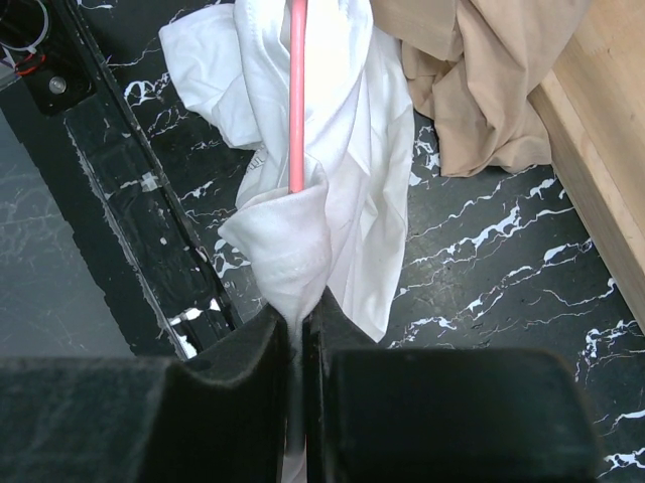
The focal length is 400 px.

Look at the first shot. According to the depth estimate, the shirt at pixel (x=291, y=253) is 11.1 cm from the camera.
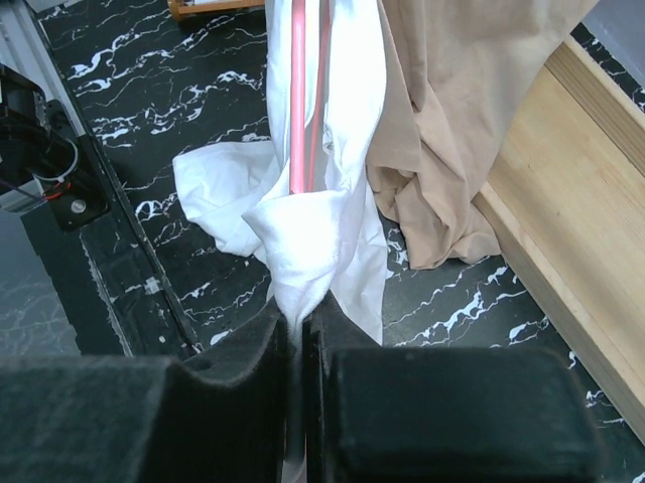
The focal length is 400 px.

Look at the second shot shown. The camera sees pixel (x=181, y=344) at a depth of 48.4 cm.
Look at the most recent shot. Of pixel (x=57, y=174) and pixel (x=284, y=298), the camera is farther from pixel (x=57, y=174).
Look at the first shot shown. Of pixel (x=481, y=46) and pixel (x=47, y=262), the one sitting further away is pixel (x=47, y=262).
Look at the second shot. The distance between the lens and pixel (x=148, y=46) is 59.1 cm.
